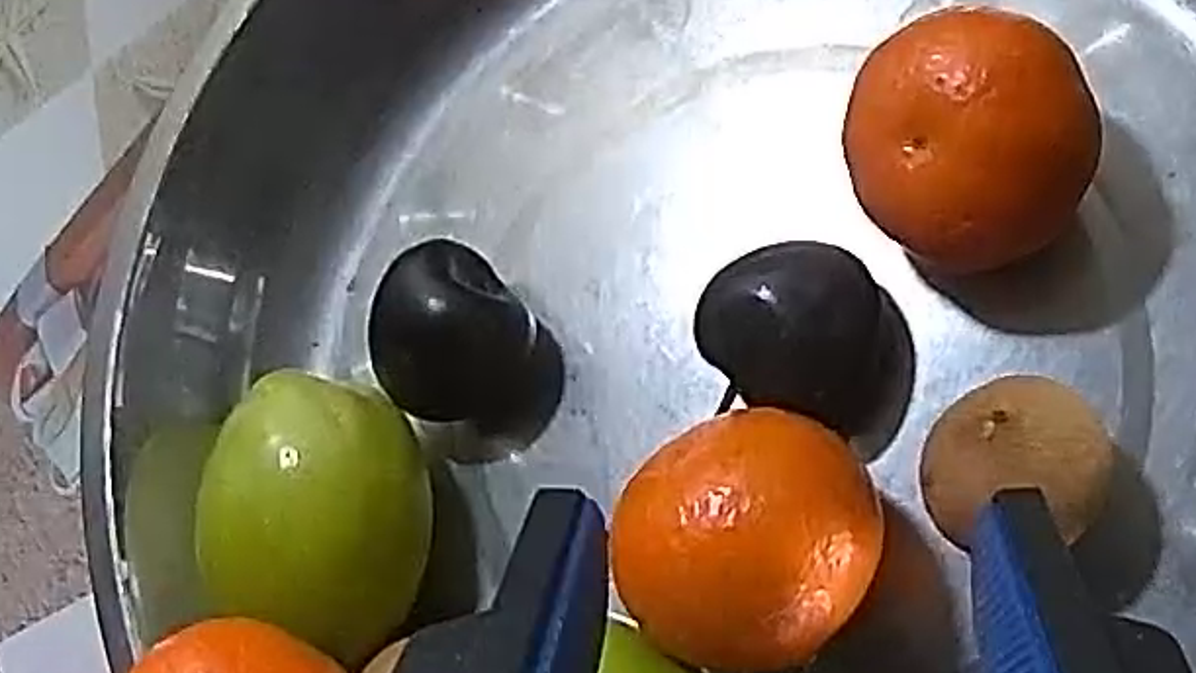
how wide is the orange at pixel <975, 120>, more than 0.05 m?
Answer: no
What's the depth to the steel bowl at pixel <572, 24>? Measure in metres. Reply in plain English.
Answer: Seen from the camera, the steel bowl at pixel <572, 24> lies at a depth of 0.216 m.
